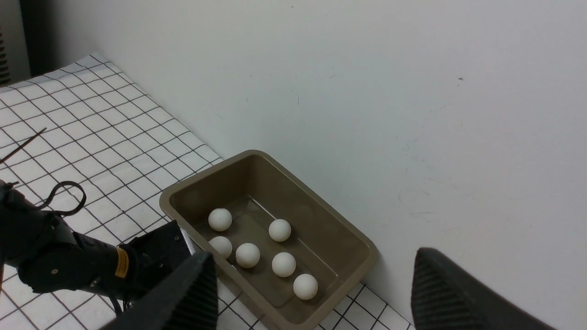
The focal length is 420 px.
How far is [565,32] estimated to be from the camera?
416mm

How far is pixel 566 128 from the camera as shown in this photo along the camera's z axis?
17.74 inches

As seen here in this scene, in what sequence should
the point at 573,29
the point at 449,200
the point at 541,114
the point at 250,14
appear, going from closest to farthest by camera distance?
the point at 573,29, the point at 541,114, the point at 449,200, the point at 250,14

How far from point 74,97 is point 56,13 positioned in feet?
1.178

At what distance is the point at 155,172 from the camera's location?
78.0 cm

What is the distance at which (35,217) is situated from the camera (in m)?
0.372

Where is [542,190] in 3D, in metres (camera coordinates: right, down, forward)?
(0.282, 0.021, 0.492)

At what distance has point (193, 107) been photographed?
85.6 centimetres

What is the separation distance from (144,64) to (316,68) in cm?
46.7

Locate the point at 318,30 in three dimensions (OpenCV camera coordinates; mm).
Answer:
(22, -204, 595)

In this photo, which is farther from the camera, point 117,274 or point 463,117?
point 463,117

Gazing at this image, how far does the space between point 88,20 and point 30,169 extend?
1.472ft

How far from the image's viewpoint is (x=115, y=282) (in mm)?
445

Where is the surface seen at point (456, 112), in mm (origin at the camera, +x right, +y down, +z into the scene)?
(192, -75, 519)

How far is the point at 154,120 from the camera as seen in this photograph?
88.3 cm

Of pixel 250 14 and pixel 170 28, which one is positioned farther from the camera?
pixel 170 28

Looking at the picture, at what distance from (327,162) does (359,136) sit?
8.4cm

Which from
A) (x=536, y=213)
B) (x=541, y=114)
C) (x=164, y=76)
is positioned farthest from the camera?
(x=164, y=76)

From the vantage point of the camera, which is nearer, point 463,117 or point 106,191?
point 463,117

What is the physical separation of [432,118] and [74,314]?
0.539 metres

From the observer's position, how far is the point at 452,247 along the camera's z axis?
0.600 meters

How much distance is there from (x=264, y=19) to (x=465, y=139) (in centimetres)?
35.1

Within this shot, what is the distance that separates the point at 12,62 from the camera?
3.302 ft
